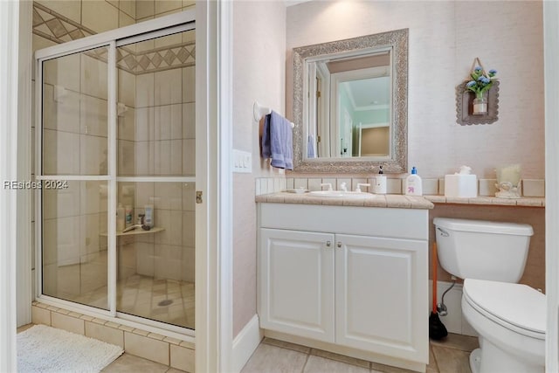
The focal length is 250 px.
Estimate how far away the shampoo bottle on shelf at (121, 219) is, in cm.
176.7
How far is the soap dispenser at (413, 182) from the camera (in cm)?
164.4
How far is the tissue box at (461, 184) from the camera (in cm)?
148.6
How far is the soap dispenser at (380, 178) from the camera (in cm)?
171.5
